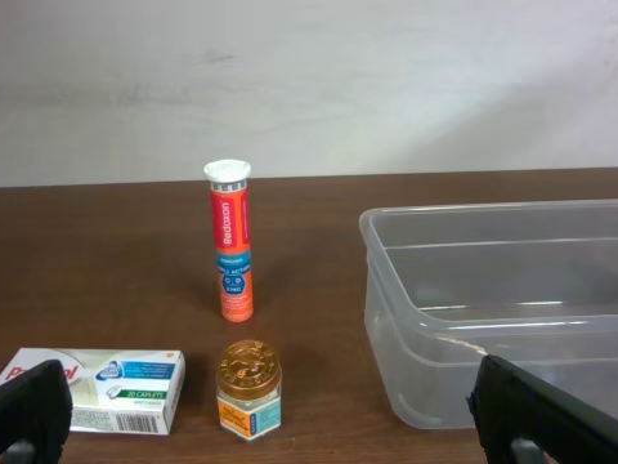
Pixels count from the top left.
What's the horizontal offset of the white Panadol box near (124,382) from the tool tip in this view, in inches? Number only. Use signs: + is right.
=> -3.8
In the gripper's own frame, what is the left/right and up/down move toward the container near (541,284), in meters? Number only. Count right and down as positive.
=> (+0.227, +0.123)
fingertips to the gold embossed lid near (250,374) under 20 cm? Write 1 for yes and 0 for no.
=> 1
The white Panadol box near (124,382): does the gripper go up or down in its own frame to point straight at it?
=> down
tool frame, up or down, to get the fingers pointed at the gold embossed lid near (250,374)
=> down
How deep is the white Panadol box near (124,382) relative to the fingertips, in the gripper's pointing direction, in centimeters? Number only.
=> 12.6
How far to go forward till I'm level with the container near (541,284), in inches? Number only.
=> 9.0
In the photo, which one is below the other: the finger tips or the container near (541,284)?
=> the finger tips
